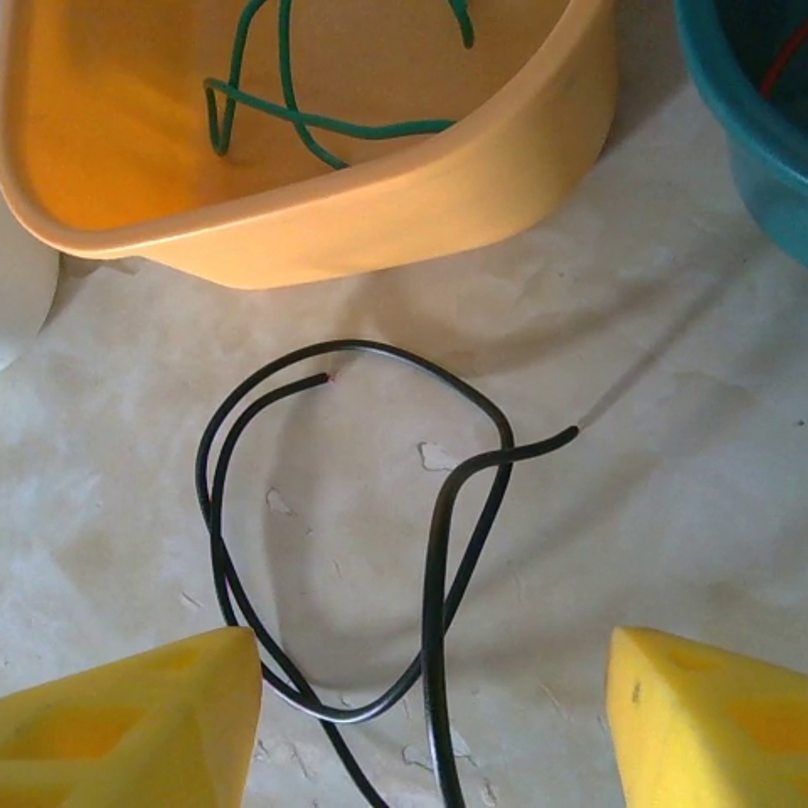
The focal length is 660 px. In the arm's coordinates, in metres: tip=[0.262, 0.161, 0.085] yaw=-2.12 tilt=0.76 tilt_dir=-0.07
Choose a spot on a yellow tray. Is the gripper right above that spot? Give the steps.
Yellow tray: pixel (110, 169)
Where the gripper would land: (555, 613)
Error right in the image ~ -0.119 m
Error up in the image ~ 0.127 m
Image right, in the arm's axes = (cos(yaw), sin(yaw)) = (cos(-2.12), sin(-2.12)) = (-0.522, -0.853)
Image up, in the arm's axes = (-sin(yaw), cos(yaw)) = (0.853, -0.522)
Move = error right * image right + error up * image up = -0.119 * (-0.522, -0.853) + 0.127 * (0.853, -0.522) = (0.170, 0.035) m
New position = tip + move = (0.262, 0.161) + (0.170, 0.035) = (0.432, 0.196) m
Distance to move = sqrt(0.170**2 + 0.035**2) = 0.174 m
Lined up (within 0.02 m)? 0.174 >= 0.02, so no
